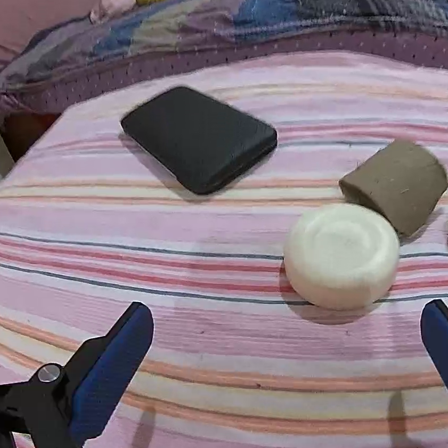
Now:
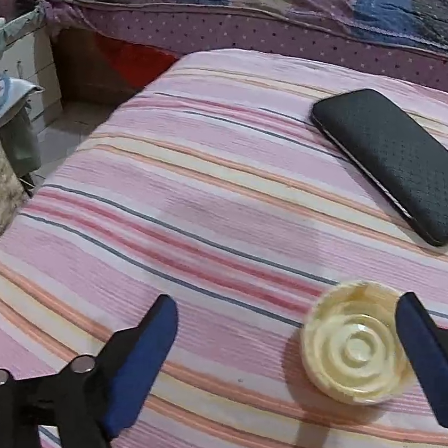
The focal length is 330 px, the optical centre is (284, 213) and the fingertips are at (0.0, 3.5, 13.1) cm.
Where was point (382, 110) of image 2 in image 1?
[178, 99]
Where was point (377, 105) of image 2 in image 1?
[175, 97]
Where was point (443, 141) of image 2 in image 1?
[242, 102]
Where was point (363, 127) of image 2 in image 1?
[156, 119]
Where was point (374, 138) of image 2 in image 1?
[163, 123]
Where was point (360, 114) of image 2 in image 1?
[155, 111]
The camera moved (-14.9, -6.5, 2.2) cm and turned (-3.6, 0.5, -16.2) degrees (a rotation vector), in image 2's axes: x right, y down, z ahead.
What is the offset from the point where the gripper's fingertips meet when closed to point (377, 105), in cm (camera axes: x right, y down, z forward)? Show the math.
Match in image 1: (175, 97)
Lens distortion: too large to triangulate
Estimated depth ≈ 26.2 cm
Right of the camera ≈ 7.9 cm
Down from the camera ≈ -9.1 cm
From the fingertips = (right, down, depth) - fingertips = (7.9, -9.1, 26.2) - (0.0, 3.5, 13.1) = (7.9, -12.6, 13.1) cm
Would closing now pinch that exact spot? no
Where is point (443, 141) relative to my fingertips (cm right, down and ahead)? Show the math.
Match in image 1: (242, 102)
Lens distortion: too large to triangulate
Estimated depth ≈ 26.5 cm
Right of the camera ≈ 14.2 cm
Down from the camera ≈ -6.4 cm
From the fingertips = (right, down, depth) - fingertips = (14.2, -6.4, 26.5) - (0.0, 3.5, 13.1) = (14.2, -9.9, 13.4) cm
Would closing now pinch that exact spot? no
